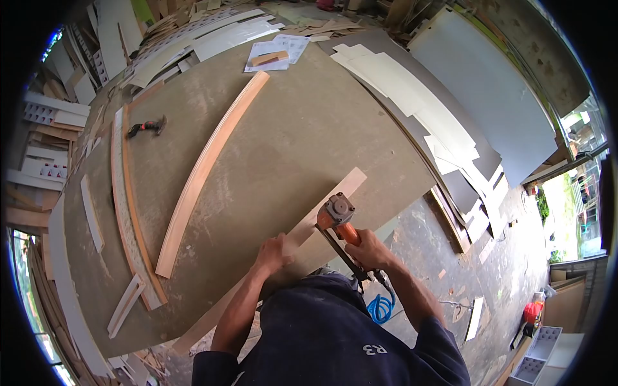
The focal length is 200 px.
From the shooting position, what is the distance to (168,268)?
1.812 feet

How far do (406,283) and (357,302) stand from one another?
127 millimetres

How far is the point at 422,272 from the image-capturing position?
53.50 inches

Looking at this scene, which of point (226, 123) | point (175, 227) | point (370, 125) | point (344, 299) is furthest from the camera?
point (370, 125)

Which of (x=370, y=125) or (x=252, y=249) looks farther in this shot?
(x=370, y=125)

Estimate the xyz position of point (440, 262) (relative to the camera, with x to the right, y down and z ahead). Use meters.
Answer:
(1.098, 0.495, 1.375)

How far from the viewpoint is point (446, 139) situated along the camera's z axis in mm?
1563

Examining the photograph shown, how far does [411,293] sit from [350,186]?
0.371m

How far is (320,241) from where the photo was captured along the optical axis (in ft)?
2.104

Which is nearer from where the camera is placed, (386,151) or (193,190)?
(193,190)

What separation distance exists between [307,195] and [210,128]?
494 mm

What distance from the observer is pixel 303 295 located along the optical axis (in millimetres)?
427

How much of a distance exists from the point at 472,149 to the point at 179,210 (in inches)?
97.36

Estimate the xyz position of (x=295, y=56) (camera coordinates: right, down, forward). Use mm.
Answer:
(-74, -732, 783)

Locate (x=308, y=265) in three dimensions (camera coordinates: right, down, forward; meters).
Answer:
(-0.006, 0.192, 0.609)

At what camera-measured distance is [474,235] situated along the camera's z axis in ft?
4.515

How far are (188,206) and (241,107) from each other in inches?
16.58

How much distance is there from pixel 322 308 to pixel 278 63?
3.152 feet

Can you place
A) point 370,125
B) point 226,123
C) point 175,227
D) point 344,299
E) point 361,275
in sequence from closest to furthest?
point 344,299 → point 361,275 → point 175,227 → point 226,123 → point 370,125

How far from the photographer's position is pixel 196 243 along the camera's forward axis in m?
0.597

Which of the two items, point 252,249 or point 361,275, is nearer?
point 361,275

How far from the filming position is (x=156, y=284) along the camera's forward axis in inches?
20.86

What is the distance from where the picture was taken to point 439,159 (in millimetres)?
1518
